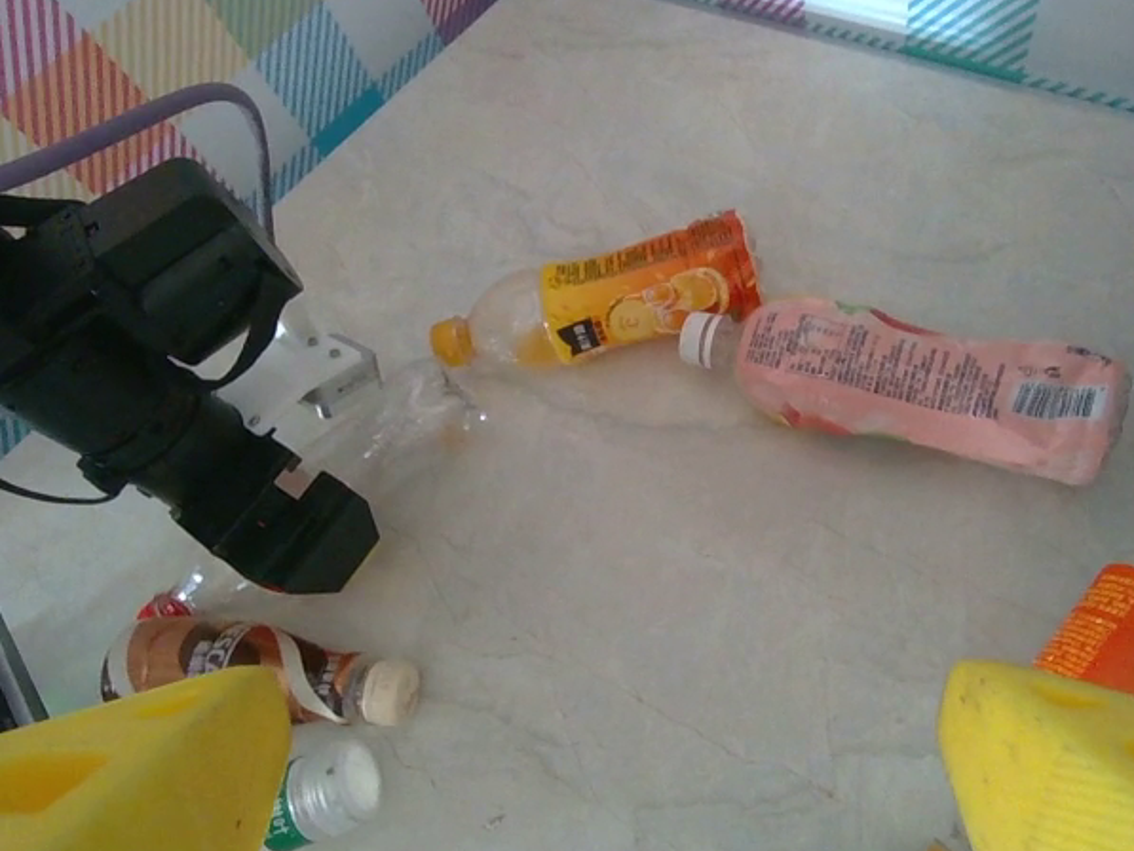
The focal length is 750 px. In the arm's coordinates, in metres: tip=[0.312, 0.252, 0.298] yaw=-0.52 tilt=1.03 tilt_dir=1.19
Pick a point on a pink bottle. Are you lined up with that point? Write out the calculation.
Pink bottle: at (821, 363)
Spot straight below the gripper: (767, 831)
Gap right in the image ≈ 0.054 m
Gap up in the image ≈ 0.195 m
Image right, in the arm's axes = (cos(yaw), sin(yaw)) = (cos(-0.52), sin(-0.52)) = (0.868, -0.497)
Image up, in the arm's axes = (-sin(yaw), cos(yaw)) = (0.497, 0.868)
Move = gap right × image right + gap up × image up = 0.054 × (0.868, -0.497) + 0.195 × (0.497, 0.868) = (0.144, 0.142) m
New position = tip + move = (0.312, 0.252) + (0.144, 0.142) = (0.456, 0.394) m
Length of the move = √(0.144² + 0.142²) = 0.202 m
Lined up (within 0.02 m)? 0.202 ≥ 0.02, so no
